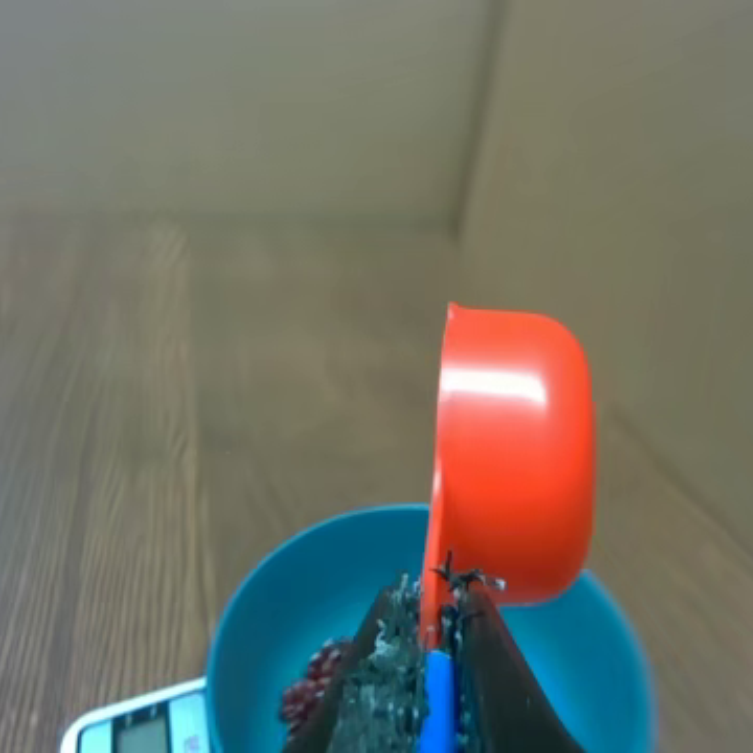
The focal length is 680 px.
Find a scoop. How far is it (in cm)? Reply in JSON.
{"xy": [519, 452], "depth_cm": 12.1}
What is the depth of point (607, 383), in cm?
66.6
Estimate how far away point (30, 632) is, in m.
0.355
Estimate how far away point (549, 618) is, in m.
0.320
